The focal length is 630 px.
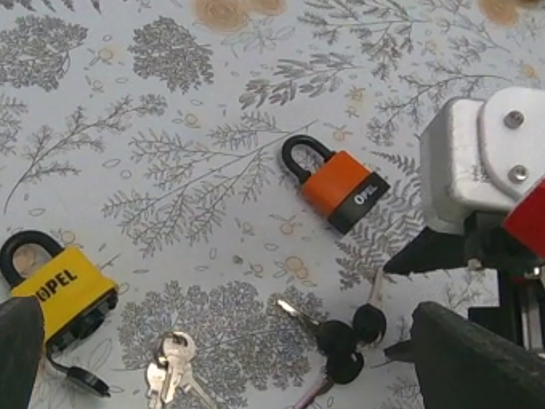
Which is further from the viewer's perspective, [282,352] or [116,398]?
[282,352]

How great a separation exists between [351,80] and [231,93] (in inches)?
3.88

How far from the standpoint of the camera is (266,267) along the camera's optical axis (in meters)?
0.39

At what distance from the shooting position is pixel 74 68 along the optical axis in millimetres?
407

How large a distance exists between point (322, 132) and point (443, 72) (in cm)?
13.3

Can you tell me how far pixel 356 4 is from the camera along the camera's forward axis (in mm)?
520

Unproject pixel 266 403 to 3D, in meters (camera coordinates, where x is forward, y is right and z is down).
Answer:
(0.354, -0.003, 0.113)

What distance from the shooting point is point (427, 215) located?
0.732 feet

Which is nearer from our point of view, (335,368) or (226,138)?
(335,368)

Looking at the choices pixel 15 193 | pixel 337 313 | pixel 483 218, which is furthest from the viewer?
pixel 337 313

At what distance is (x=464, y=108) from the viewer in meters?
0.21

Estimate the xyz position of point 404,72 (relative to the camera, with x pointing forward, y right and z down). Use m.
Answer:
(0.505, 0.103, -0.102)

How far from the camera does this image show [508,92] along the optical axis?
0.700 feet

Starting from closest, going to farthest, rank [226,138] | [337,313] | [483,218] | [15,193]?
[483,218] → [15,193] → [337,313] → [226,138]

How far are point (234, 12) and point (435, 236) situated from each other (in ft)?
0.80

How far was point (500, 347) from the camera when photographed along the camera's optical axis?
0.11 meters

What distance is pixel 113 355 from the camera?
33.6cm

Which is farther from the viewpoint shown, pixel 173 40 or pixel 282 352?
pixel 173 40

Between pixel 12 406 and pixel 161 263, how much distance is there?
24.3 cm

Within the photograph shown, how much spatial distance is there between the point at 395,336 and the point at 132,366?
0.17 meters

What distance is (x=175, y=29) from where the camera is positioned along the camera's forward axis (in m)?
0.45

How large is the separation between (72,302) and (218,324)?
89mm

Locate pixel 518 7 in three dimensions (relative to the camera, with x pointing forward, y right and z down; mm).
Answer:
(588, 220, -176)
